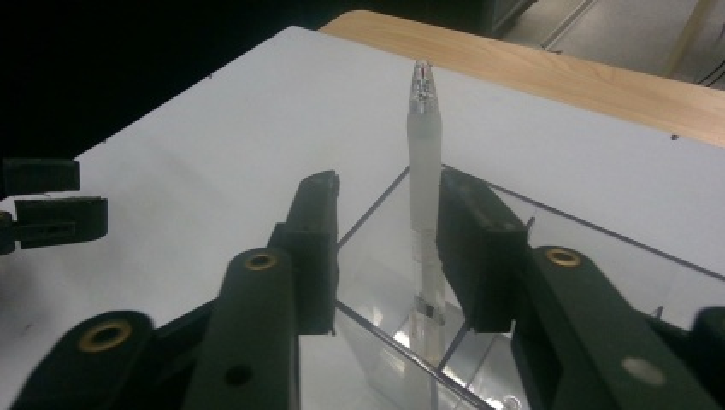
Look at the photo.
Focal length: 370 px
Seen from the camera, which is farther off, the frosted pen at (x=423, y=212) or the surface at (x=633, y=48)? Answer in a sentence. My answer is the surface at (x=633, y=48).
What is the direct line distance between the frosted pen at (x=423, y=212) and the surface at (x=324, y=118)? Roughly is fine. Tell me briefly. Just about 220 mm.
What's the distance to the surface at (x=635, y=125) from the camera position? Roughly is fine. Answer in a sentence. The depth is 266 mm.
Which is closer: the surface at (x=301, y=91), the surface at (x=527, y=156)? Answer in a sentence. I'd say the surface at (x=527, y=156).
